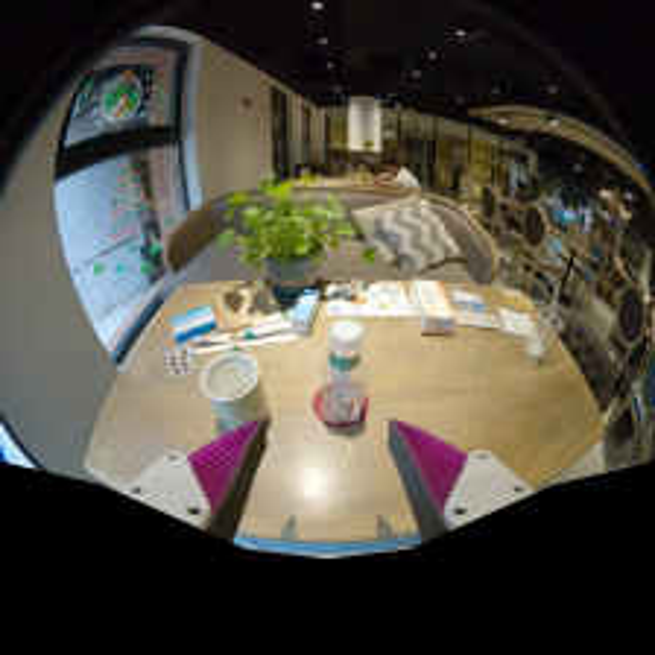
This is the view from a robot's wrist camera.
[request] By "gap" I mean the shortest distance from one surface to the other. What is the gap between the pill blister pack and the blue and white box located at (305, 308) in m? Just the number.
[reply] 0.22
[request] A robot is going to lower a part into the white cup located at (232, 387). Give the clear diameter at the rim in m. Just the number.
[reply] 0.08
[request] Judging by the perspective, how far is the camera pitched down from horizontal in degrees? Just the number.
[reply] 40
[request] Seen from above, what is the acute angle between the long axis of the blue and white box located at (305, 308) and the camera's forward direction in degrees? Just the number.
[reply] 9
